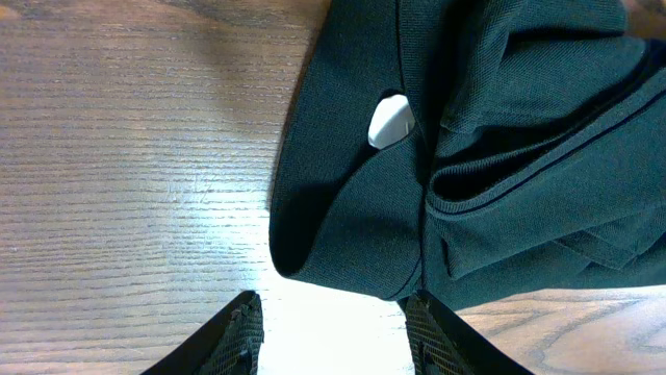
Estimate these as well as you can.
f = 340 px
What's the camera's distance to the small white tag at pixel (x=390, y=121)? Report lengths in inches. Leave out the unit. 6.5
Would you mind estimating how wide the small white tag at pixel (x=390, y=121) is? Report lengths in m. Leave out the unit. 0.023
